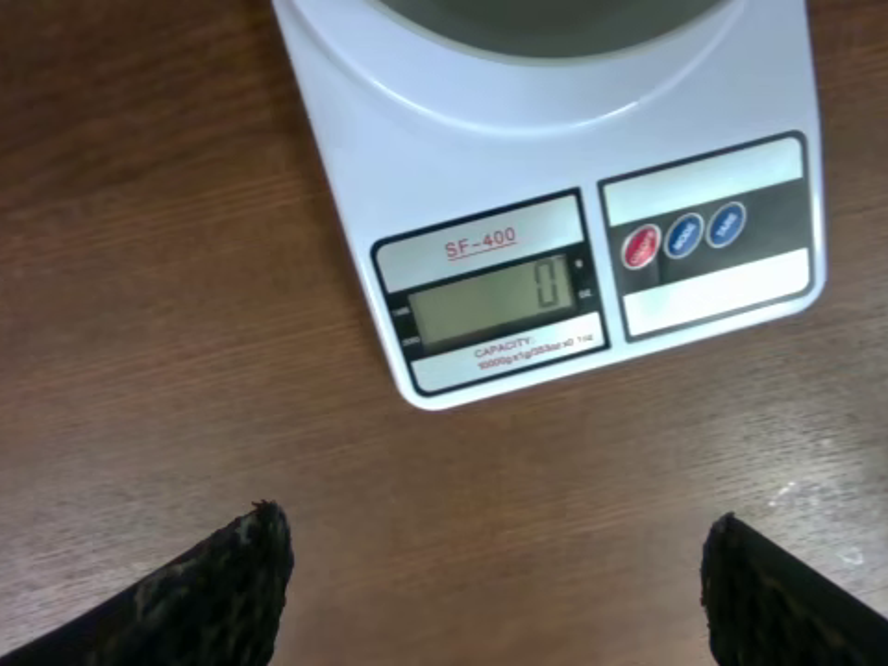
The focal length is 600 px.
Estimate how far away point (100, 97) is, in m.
0.193
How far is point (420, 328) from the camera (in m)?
0.198
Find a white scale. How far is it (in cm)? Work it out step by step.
Location: (570, 139)
Edges: (337, 205), (820, 182)
Size in the image = sqrt((820 - 337)^2 + (205 - 182)^2) = 484 px
Actual size: about 15.4 cm
Distance from the camera = focal length * actual size / size in the image = 600 * 15.4 / 484 = 19.1 cm
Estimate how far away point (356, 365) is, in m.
0.218
